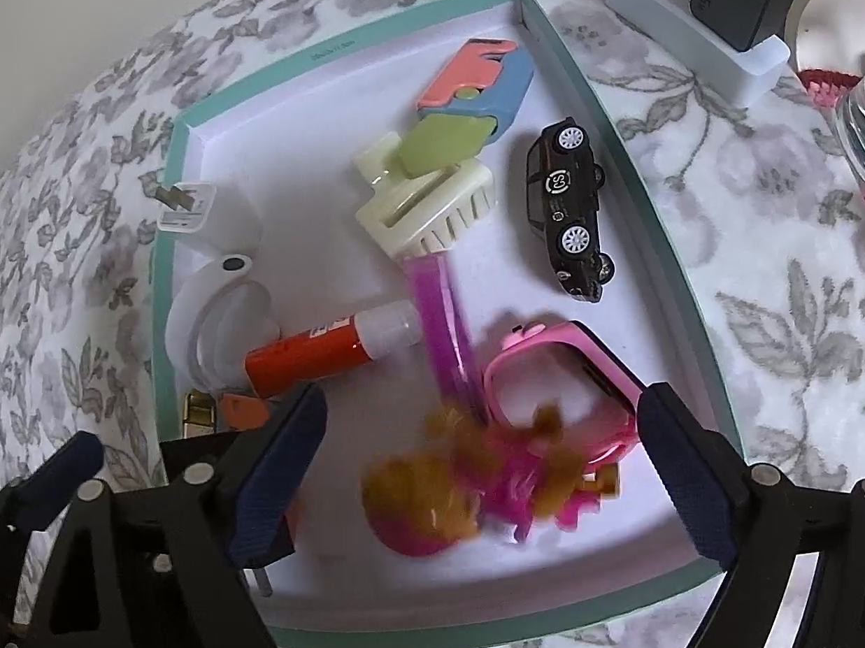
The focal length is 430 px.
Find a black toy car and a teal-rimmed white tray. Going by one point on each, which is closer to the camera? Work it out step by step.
Black toy car: pixel (568, 212), depth ≈ 15.2 cm
Teal-rimmed white tray: pixel (345, 43), depth ≈ 22.1 cm
Comparison: 15.2 < 22.1
Closer: black toy car
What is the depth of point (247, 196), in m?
0.220
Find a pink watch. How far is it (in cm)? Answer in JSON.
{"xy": [575, 372], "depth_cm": 16.1}
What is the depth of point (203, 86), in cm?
27.2
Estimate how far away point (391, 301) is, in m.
0.184
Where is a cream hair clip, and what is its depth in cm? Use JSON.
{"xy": [424, 206], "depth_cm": 16.1}
